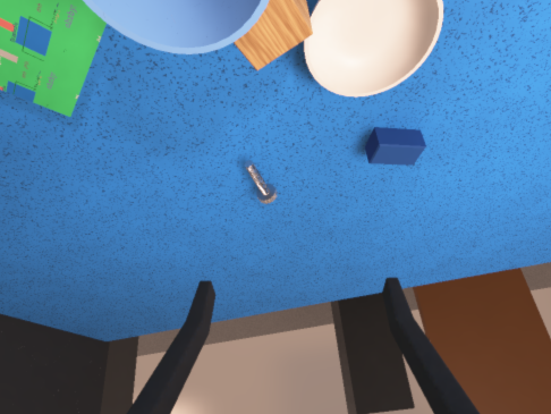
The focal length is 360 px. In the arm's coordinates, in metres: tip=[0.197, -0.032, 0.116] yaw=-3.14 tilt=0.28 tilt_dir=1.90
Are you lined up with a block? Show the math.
Block: at (278, 23)
Going straight down, the gripper lands at: (268, 29)
Error right in the image ≈ 0.006 m
Error up in the image ≈ 0.003 m
Image right, in the arm's axes = (cos(yaw), sin(yaw)) = (cos(-3.14), sin(-3.14)) = (-1.000, -0.002)
Image up, in the arm's axes = (-sin(yaw), cos(yaw)) = (0.002, -1.000)
Move = error right × image right + error up × image up = 0.006 × (-1.000, -0.002) + 0.003 × (0.002, -1.000) = (-0.006, -0.003) m
Target = tip + move = (0.197, -0.032) + (-0.006, -0.003) = (0.191, -0.035) m
Distance to move = √((-0.006)² + (-0.003)²) = 0.007 m
Lined up (within 0.02 m)? 0.007 < 0.02, so yes
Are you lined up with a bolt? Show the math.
Bolt: at (264, 189)
Going straight down, the gripper lands at: (268, 29)
Error right in the image ≈ -0.018 m
Error up in the image ≈ -0.210 m
Image right, in the arm's axes = (cos(yaw), sin(yaw)) = (cos(-3.14), sin(-3.14)) = (-1.000, -0.002)
Image up, in the arm's axes = (-sin(yaw), cos(yaw)) = (0.002, -1.000)
Move = error right × image right + error up × image up = -0.018 × (-1.000, -0.002) + (-0.210) × (0.002, -1.000) = (0.018, 0.210) m
Target = tip + move = (0.197, -0.032) + (0.018, 0.210) = (0.215, 0.178) m
Distance to move = √(0.018² + 0.210²) = 0.211 m
Lined up (within 0.02 m)? 0.211 ≥ 0.02, so no
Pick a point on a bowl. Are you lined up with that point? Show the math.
Bowl: at (373, 31)
Going straight down, the gripper lands at: (268, 29)
Error right in the image ≈ 0.080 m
Error up in the image ≈ -0.042 m
Image right, in the arm's axes = (cos(yaw), sin(yaw)) = (cos(-3.14), sin(-3.14)) = (-1.000, -0.002)
Image up, in the arm's axes = (-sin(yaw), cos(yaw)) = (0.002, -1.000)
Move = error right × image right + error up × image up = 0.080 × (-1.000, -0.002) + (-0.042) × (0.002, -1.000) = (-0.080, 0.042) m
Target = tip + move = (0.197, -0.032) + (-0.080, 0.042) = (0.117, 0.010) m
Distance to move = √((-0.080)² + 0.042²) = 0.090 m
Lined up (within 0.02 m)? 0.090 ≥ 0.02, so no
